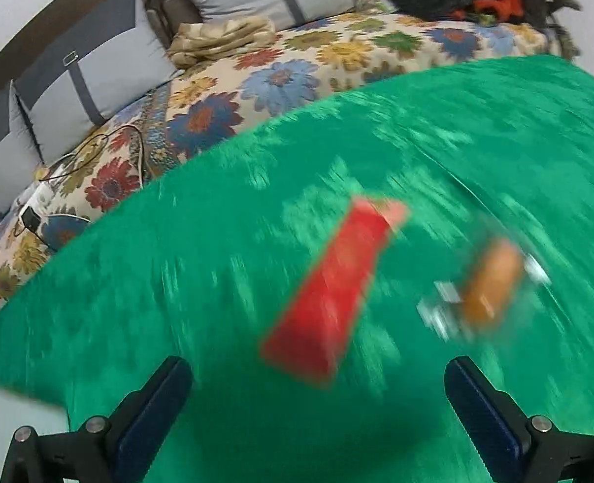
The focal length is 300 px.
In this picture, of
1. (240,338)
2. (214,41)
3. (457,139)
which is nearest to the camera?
(240,338)

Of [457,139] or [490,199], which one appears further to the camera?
[457,139]

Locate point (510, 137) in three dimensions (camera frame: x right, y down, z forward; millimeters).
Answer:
(203, -107, 230)

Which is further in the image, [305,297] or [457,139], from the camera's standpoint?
[457,139]

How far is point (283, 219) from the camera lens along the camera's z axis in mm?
235

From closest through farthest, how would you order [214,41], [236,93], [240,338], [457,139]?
1. [240,338]
2. [457,139]
3. [236,93]
4. [214,41]

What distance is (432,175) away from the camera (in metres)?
0.22

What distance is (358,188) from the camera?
0.23 meters

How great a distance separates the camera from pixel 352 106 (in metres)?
0.30

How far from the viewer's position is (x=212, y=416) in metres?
0.16

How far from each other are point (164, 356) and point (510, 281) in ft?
0.77

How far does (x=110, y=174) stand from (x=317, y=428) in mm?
616

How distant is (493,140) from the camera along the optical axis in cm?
23.2

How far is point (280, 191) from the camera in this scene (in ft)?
0.83

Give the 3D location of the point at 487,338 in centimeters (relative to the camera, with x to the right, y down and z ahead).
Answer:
(11.0, 5.5, 14.5)

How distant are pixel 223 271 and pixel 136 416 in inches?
6.14

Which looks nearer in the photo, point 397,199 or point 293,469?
point 293,469

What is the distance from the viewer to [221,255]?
0.23 meters

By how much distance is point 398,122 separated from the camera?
0.893 feet

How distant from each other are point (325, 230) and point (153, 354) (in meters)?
0.16

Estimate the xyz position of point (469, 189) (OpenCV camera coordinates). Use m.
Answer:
(0.132, -0.043, 0.207)

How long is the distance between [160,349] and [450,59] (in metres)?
0.81

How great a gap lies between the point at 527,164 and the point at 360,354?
0.22m
